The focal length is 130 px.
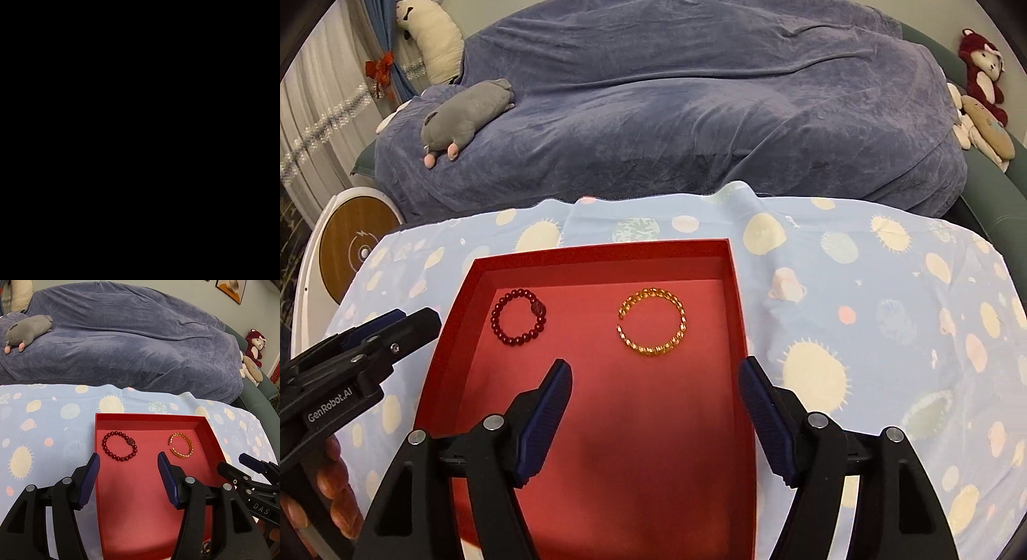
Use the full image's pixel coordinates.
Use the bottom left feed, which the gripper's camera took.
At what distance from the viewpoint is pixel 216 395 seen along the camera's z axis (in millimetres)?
937

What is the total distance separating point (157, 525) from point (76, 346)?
33.16 inches

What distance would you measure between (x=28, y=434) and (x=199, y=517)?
0.29 m

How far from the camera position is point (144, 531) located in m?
0.15

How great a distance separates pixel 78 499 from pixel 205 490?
0.08 m

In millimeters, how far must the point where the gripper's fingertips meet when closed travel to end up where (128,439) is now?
118

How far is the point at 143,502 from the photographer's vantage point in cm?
18.4

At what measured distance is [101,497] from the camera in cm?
17.2

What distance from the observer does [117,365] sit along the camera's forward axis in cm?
68.6

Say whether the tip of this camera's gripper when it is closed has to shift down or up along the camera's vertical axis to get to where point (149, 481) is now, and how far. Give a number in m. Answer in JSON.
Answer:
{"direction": "down", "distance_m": 0.071}

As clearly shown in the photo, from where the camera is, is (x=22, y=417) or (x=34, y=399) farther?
(x=34, y=399)

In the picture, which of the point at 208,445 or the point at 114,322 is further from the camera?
the point at 114,322

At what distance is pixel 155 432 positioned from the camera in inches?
11.06

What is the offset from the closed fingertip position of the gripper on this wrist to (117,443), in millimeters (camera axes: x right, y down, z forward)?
(-30, 9, 112)

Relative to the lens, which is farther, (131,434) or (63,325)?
(63,325)

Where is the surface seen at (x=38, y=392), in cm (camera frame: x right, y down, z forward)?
(-26.5, -7.4, 26.9)

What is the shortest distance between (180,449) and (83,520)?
22.7 cm

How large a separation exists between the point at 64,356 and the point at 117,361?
12.03 inches

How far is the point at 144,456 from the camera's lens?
23.9 cm

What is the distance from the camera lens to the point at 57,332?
0.71m

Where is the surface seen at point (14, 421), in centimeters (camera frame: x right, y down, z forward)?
(-27.9, 0.3, 19.7)

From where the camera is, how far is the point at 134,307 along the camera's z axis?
0.80 m

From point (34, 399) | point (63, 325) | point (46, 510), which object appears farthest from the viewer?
point (63, 325)

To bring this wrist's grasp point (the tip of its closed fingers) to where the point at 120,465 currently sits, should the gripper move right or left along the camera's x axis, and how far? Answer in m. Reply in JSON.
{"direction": "left", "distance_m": 0.021}

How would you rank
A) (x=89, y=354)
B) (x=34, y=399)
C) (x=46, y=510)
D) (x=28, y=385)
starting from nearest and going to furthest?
(x=46, y=510), (x=34, y=399), (x=28, y=385), (x=89, y=354)

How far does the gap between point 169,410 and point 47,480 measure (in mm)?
318

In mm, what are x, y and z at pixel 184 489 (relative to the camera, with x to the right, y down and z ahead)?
(30, 45, 75)
